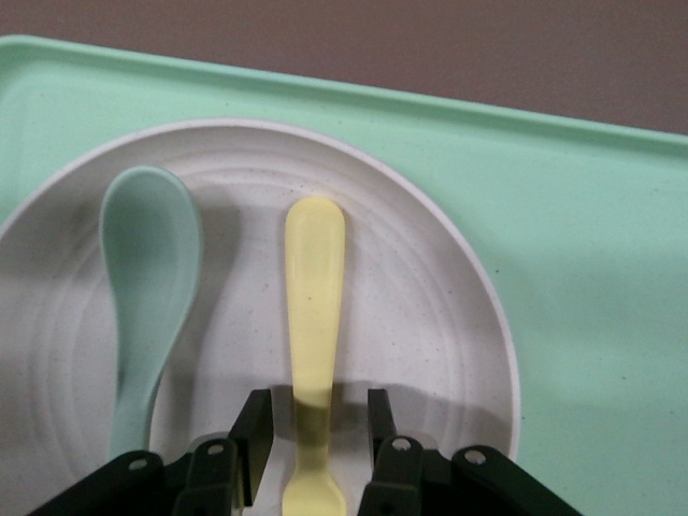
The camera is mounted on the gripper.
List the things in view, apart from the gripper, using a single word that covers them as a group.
Tableware

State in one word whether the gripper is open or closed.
Open

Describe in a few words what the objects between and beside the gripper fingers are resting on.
A white plate on a green tray

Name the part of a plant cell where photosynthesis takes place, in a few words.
The chloroplast

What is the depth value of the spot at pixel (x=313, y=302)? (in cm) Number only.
15.3

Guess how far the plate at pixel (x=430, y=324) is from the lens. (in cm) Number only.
16.0

